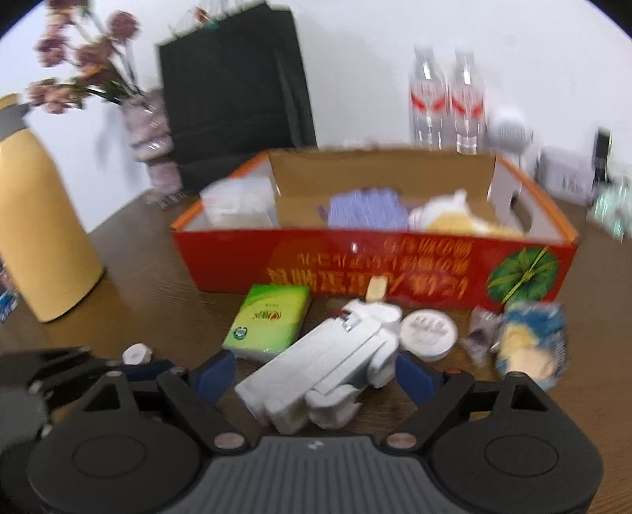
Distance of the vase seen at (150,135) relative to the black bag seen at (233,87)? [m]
0.215 m.
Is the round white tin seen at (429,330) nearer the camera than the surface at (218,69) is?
Yes.
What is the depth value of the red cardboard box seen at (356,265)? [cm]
20.7 cm.
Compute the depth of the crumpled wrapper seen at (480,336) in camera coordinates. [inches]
7.0 in.
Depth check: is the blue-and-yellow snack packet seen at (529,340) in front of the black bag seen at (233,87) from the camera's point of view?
Yes.
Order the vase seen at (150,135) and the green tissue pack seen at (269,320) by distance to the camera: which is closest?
The green tissue pack.
